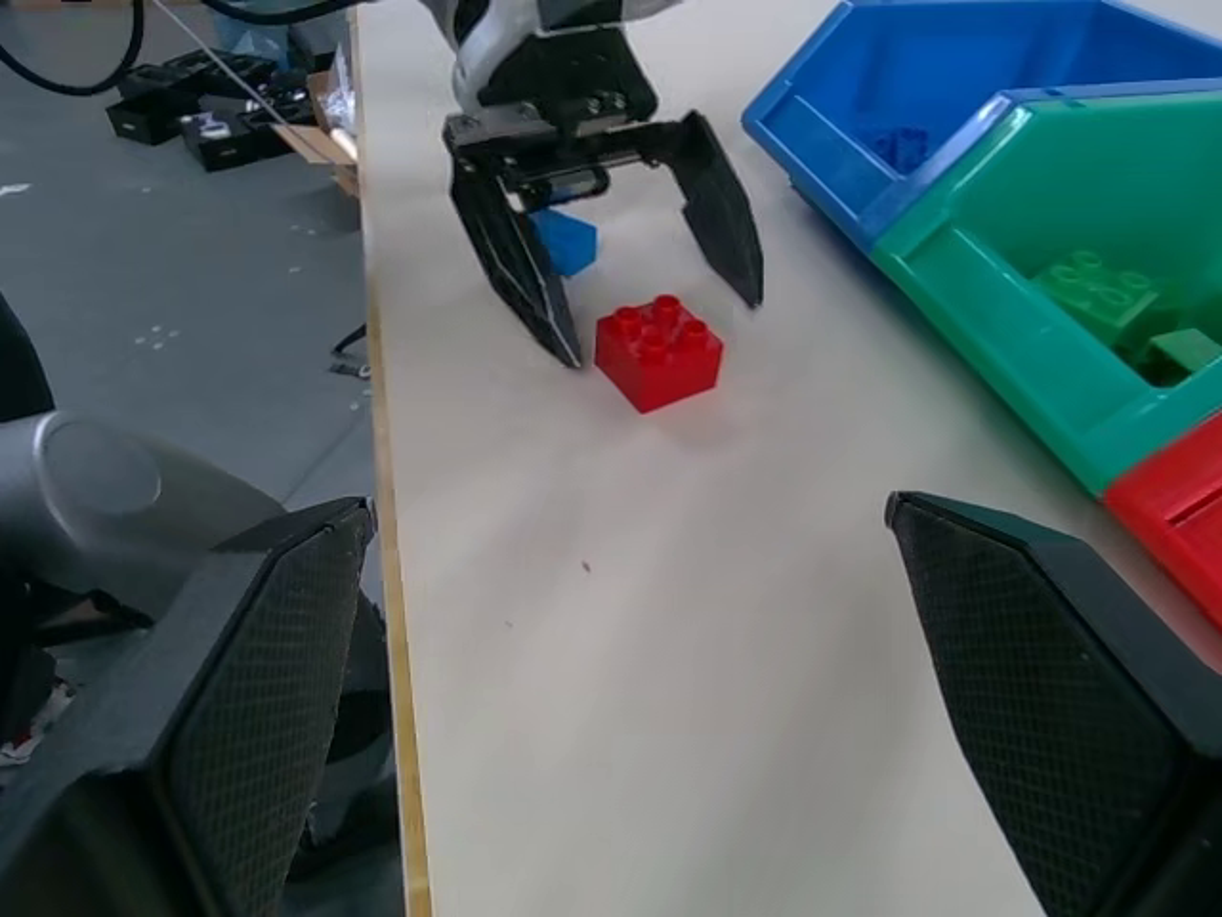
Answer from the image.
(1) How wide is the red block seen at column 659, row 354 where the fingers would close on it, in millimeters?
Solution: about 38 millimeters
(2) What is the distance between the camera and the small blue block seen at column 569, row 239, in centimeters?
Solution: about 28.7 centimeters
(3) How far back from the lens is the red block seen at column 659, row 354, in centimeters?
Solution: about 23.8 centimeters
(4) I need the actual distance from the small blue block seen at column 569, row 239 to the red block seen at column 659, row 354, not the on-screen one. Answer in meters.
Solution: about 0.077 meters
